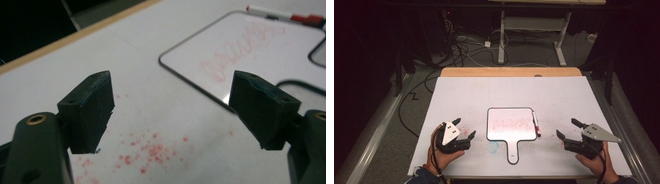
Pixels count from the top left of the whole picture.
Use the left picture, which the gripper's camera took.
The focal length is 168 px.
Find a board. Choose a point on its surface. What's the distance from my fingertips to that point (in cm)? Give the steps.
Where the fingertips would meet: pixel (170, 85), depth: about 10.8 cm
Board: pixel (246, 57), depth: about 22.7 cm
Ahead = object depth - fingertip depth = 22.7 - 10.8 = 11.9 cm
Right of the fingertips: about 10.9 cm
Down from the fingertips: about -4.2 cm
Distance = sqrt(ahead^2 + right^2 + down^2) = sqrt(11.9^2 + 10.9^2 + (-4.2)^2) = 16.7 cm
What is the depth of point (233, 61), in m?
0.226
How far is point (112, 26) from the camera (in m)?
0.379
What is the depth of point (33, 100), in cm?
24.2
